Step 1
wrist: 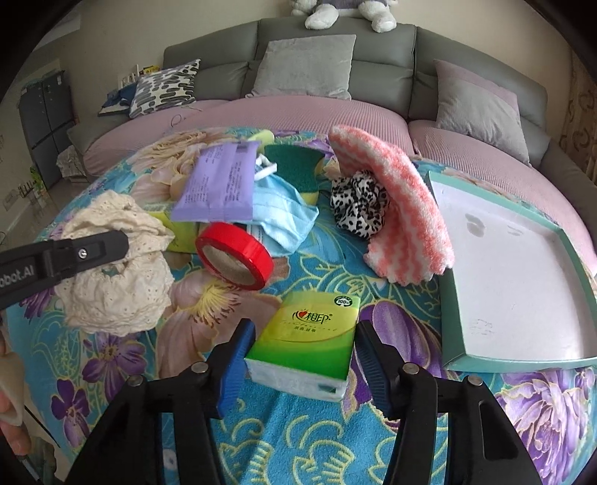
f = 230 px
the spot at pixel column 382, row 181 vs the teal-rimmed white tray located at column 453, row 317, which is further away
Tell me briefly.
Looks like the spot at pixel column 382, row 181.
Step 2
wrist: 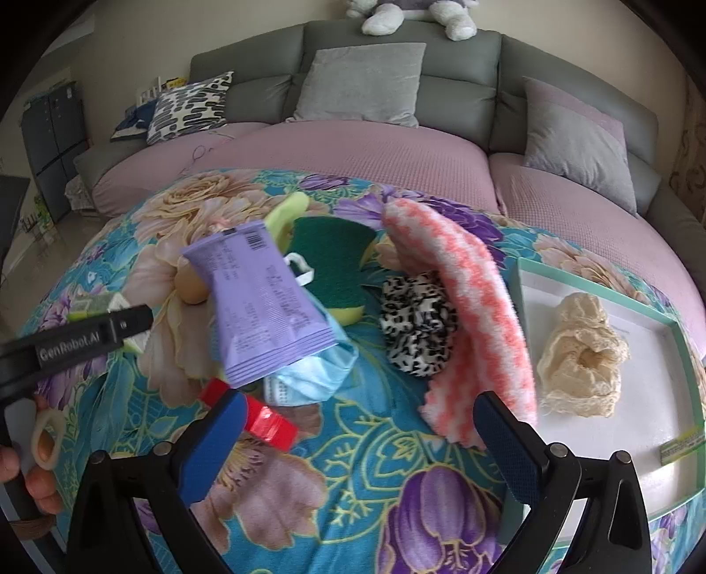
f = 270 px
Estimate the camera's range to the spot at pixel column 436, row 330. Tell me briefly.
Looks like 6.5 inches.
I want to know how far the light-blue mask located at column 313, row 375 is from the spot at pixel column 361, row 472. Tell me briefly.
About 2.5 inches apart.
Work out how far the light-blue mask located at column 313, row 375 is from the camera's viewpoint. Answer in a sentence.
Its depth is about 5.7 inches.
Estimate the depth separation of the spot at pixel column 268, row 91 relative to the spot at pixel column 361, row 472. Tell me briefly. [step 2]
About 26.0 inches further away.
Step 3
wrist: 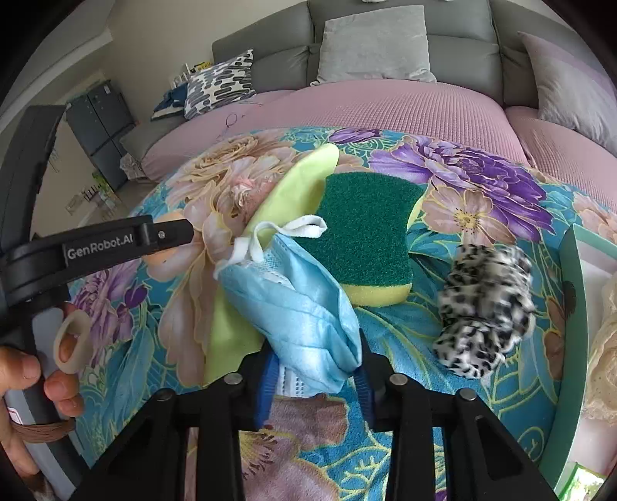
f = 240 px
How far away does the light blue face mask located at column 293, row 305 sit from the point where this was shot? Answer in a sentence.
The depth is 3.7 inches.
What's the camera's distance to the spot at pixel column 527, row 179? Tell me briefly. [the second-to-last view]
Approximately 18.3 inches.
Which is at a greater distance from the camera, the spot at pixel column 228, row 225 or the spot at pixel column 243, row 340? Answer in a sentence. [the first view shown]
The spot at pixel column 228, row 225 is further.
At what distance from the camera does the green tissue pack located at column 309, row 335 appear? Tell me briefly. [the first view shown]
4.2 inches from the camera.
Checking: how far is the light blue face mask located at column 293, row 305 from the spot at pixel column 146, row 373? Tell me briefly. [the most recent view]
Looks like 6.2 inches.
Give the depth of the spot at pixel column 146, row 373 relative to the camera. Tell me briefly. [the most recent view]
About 5.8 inches.
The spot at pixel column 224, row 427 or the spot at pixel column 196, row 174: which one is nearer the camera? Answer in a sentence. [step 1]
The spot at pixel column 224, row 427 is closer to the camera.
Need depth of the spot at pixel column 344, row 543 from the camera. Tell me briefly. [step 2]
Estimated at 4.3 inches.
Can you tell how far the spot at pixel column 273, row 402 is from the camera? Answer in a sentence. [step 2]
The depth is 6.0 inches.
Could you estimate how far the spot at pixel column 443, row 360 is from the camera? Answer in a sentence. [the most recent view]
It's about 3.8 inches away.
